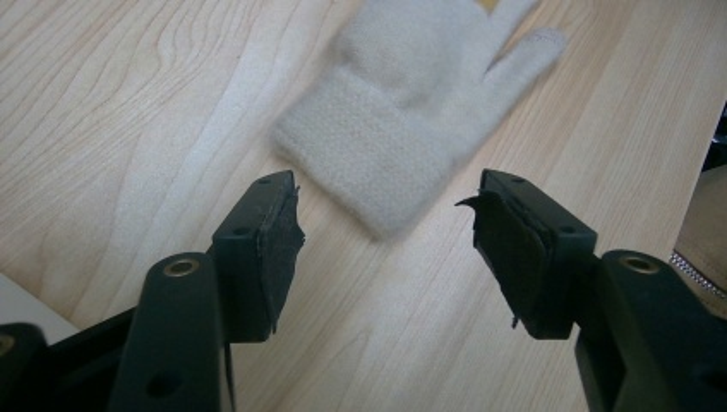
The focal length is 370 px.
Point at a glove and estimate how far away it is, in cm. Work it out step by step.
Location: (412, 103)
Edges: (347, 25), (482, 142)
Apparent span = sqrt((482 - 347)^2 + (142 - 25)^2) = 179 px
Physical span: about 8.8 cm
Depth = focal length * physical span / apparent span = 370 * 8.8 / 179 = 18.2 cm
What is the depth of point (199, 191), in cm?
16.6
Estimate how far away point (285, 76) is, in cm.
18.7
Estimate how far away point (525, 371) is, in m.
0.18
